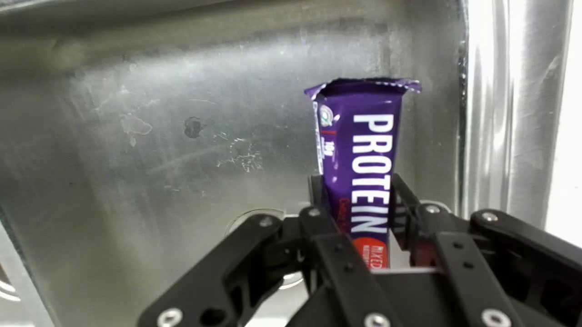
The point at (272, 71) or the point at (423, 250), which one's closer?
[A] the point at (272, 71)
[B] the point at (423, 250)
[B]
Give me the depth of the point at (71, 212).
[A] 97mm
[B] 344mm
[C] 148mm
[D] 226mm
[B]
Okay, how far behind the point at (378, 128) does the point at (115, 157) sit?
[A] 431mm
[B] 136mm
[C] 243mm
[C]
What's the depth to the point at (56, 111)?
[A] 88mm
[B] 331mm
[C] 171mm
[B]
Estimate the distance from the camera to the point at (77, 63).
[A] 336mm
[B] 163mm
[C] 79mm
[A]
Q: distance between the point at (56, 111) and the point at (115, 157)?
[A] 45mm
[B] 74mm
[B]
